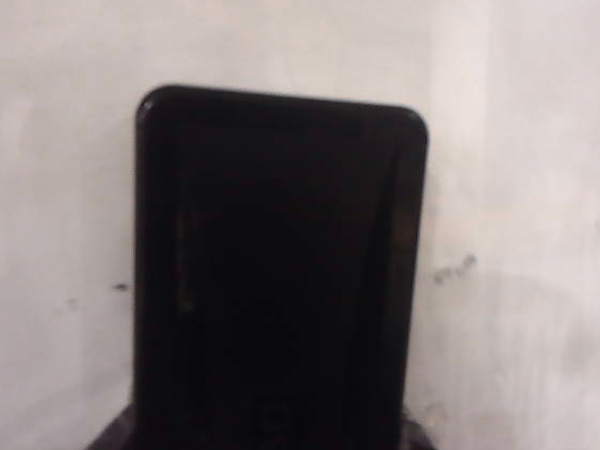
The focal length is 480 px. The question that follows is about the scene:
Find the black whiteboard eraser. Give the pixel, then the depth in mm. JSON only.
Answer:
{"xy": [281, 274], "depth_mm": 104}

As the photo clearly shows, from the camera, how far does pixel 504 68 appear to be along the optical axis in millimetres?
119

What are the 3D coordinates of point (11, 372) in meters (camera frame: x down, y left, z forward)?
(0.030, 0.058, 0.100)

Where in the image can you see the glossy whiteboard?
(542, 232)

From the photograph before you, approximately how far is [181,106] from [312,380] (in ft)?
0.213

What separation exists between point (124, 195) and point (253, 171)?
29mm

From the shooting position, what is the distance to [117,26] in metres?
0.093

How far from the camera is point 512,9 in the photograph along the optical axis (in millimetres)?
116

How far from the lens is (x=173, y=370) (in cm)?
10.3

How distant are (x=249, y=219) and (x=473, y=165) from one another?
0.198ft

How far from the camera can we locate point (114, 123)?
0.097m

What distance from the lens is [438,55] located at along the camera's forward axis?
0.113 meters

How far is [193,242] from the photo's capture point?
0.329 ft

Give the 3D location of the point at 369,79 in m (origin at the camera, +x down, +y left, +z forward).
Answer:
(-0.033, -0.016, 0.110)

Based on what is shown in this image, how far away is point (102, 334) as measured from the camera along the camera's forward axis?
11.3 centimetres

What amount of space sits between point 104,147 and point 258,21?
0.133ft
